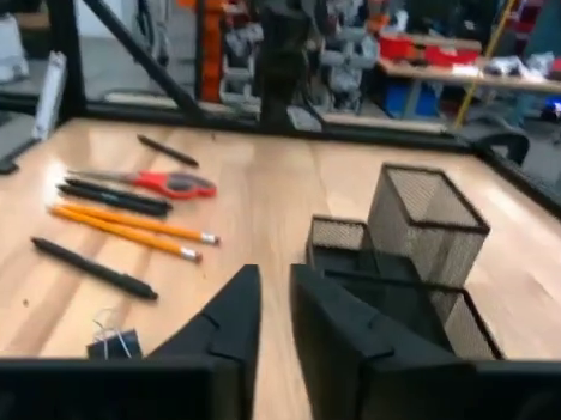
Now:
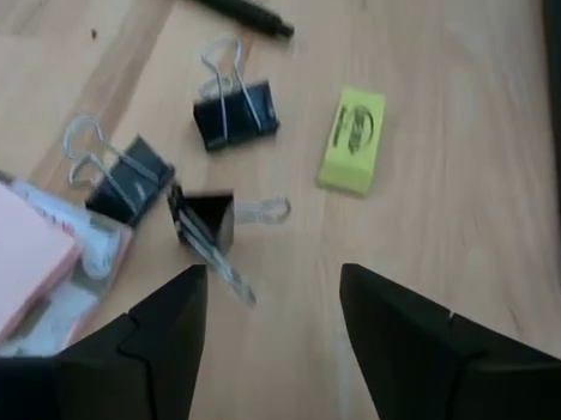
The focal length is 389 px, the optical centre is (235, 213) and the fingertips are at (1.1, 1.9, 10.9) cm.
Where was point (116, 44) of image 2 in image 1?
[41, 308]
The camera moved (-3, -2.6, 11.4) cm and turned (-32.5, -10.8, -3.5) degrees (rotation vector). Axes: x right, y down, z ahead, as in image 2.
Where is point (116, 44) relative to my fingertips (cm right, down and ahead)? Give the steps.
In image 1: (41, 308)
Lens distortion: small, but the parallax is too slight for a reliable depth
Estimated depth ≈ 19.6 cm
Right of the camera = (x - centre x) × depth / focal length = (116 - 235) × 19.6 / 389 = -6.0 cm
Down from the camera = (y - centre y) × depth / focal length = (44 - 213) × 19.6 / 389 = -8.5 cm
From the fingertips = (right, down, depth) - fingertips = (-6.0, -8.5, 19.6) - (1.1, 1.9, 10.9) = (-7.1, -10.4, 8.7) cm
Is that point where the fingertips would close? no
